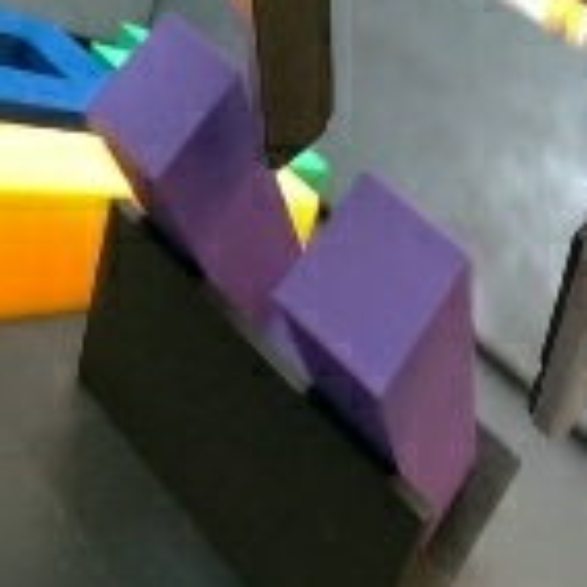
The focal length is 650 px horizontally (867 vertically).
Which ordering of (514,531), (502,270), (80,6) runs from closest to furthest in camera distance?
(514,531), (502,270), (80,6)

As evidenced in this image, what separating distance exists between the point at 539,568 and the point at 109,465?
0.531 ft

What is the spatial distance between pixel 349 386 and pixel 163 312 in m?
0.074

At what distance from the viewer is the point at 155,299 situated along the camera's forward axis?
0.193m

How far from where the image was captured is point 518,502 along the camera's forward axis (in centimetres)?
27.1

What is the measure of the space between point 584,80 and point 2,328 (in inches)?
15.07

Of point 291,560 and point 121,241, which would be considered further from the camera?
point 121,241

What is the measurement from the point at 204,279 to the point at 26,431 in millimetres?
62

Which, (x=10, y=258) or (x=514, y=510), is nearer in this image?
(x=10, y=258)

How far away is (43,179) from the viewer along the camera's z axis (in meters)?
0.224

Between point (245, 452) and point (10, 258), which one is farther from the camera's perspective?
point (10, 258)

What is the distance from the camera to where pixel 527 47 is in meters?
0.457

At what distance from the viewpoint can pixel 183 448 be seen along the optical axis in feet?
0.623

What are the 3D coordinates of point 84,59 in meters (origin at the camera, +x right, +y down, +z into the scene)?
(-0.107, -0.090, 0.363)

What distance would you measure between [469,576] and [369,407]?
0.367 ft

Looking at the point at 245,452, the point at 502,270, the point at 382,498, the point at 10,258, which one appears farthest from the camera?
the point at 502,270

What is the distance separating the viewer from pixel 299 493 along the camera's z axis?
164 mm

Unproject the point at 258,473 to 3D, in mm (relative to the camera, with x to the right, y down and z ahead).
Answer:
(-9, 36, 172)

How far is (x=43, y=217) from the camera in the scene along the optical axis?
0.737ft

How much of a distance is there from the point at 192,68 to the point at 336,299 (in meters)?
0.065

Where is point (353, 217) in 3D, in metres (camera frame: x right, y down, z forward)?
(0.013, -0.012, 0.140)

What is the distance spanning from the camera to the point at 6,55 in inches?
13.83

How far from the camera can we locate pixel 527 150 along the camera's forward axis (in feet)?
1.389
